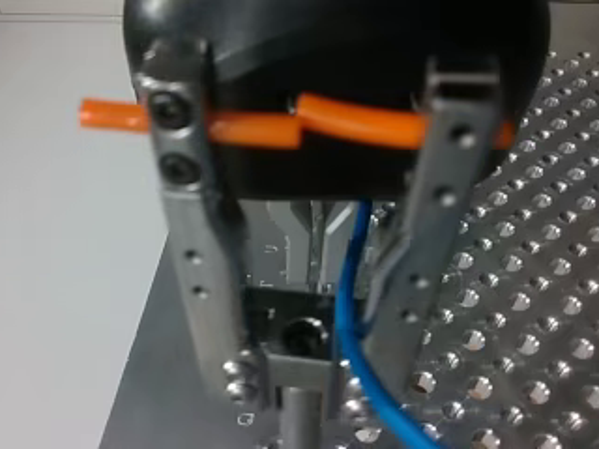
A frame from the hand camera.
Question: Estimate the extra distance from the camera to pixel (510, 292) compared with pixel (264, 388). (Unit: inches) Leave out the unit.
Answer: 6.0

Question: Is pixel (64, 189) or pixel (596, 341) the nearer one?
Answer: pixel (596, 341)

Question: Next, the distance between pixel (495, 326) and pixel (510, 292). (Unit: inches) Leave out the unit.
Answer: 0.7

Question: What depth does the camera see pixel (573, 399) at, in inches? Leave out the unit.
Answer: 8.1

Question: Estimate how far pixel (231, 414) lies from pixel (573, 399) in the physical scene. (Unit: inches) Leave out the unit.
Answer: 4.8

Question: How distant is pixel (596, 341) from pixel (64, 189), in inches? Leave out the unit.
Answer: 9.8

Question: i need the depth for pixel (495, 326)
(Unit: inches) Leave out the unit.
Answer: 8.9

